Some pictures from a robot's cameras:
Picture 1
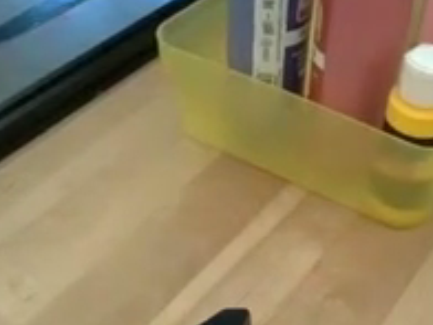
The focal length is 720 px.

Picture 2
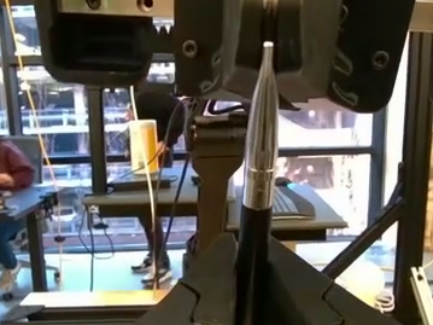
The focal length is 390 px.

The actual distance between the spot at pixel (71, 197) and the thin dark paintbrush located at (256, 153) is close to 337.8 cm.
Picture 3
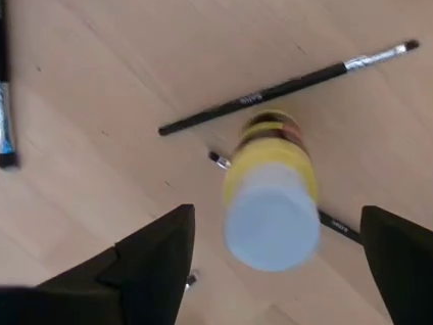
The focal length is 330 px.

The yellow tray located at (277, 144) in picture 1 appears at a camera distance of 40.7 cm.
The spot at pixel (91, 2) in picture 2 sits 14.8 cm from the camera.
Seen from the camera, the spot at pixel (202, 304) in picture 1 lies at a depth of 35.9 cm.
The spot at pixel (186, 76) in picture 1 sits 41.8 cm from the camera.
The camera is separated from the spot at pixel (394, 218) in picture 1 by 39.0 cm.
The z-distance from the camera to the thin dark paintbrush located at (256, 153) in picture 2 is 7.7 cm.
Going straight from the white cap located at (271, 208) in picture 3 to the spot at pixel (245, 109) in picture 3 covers 10.0 cm.
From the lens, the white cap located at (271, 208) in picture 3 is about 8.7 cm away.
